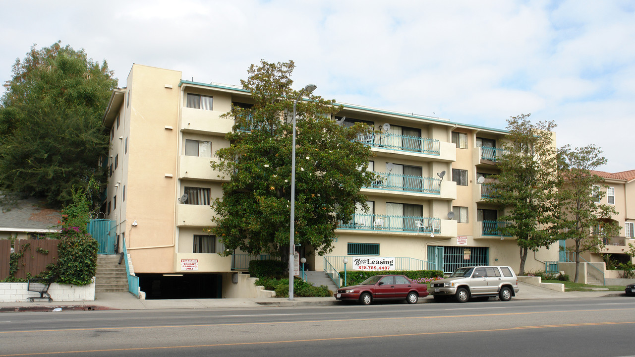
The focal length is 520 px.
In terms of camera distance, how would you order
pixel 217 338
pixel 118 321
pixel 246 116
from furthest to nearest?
pixel 246 116 > pixel 118 321 > pixel 217 338

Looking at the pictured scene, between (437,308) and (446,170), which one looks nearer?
(437,308)

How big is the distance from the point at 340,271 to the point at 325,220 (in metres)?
4.51

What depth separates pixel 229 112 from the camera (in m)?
27.4

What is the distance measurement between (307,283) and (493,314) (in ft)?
34.9

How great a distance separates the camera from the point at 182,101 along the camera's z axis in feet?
92.3

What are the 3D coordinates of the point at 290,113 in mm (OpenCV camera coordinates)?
(-1407, -3401, 27219)

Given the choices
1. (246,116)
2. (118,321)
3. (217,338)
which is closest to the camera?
(217,338)

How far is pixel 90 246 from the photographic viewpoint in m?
20.8

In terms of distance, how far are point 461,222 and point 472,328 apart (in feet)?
75.1

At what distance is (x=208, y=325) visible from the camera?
12328 millimetres

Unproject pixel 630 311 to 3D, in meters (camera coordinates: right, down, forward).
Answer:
(10.13, 4.29, 16.77)

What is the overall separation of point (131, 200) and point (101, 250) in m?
3.71

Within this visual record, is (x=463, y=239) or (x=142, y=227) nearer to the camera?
(x=142, y=227)

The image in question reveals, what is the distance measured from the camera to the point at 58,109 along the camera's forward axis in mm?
33531

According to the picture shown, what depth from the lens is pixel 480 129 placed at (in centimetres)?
3494

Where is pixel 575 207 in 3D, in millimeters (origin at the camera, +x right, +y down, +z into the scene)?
(16368, 1841, 32875)

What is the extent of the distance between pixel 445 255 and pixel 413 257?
2642 mm

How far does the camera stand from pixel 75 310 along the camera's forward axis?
18047 millimetres

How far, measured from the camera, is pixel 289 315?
49.4ft

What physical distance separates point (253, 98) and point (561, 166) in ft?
65.8

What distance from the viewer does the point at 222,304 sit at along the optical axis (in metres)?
20.1

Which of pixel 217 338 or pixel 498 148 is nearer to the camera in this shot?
pixel 217 338
